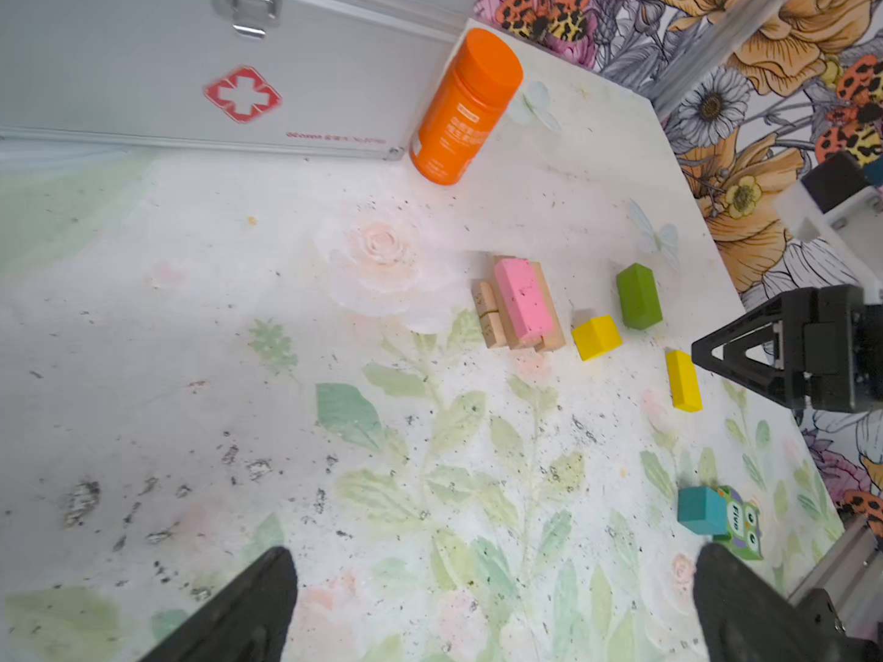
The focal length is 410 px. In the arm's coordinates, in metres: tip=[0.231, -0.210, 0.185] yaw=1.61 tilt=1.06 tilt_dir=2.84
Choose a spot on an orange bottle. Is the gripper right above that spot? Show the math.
Orange bottle: at (482, 80)
Going straight down, the gripper lands at: (326, 578)
Error right in the image ≈ 0.031 m
Error up in the image ≈ 0.296 m
Image right, in the arm's axes = (cos(yaw), sin(yaw)) = (cos(1.61), sin(1.61)) = (-0.039, 0.999)
Image up, in the arm's axes = (-sin(yaw), cos(yaw)) = (-0.999, -0.039)
Move = error right × image right + error up × image up = 0.031 × (-0.039, 0.999) + 0.296 × (-0.999, -0.039) = (-0.297, 0.019) m
New position = tip + move = (0.231, -0.210) + (-0.297, 0.019) = (-0.066, -0.191) m
Length of the move = √((-0.297)² + 0.019²) = 0.298 m
Lined up (within 0.02 m)? 0.298 ≥ 0.02, so no
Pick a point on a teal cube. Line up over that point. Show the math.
Teal cube: at (702, 509)
Going straight down, the gripper lands at: (326, 578)
Error right in the image ≈ 0.312 m
Error up in the image ≈ 0.049 m
Image right, in the arm's axes = (cos(yaw), sin(yaw)) = (cos(1.61), sin(1.61)) = (-0.039, 0.999)
Image up, in the arm's axes = (-sin(yaw), cos(yaw)) = (-0.999, -0.039)
Move = error right × image right + error up × image up = 0.312 × (-0.039, 0.999) + 0.049 × (-0.999, -0.039) = (-0.061, 0.310) m
New position = tip + move = (0.231, -0.210) + (-0.061, 0.310) = (0.170, 0.100) m
Length of the move = √((-0.061)² + 0.310²) = 0.316 m
Already lined up (within 0.02 m)? 0.316 ≥ 0.02, so no
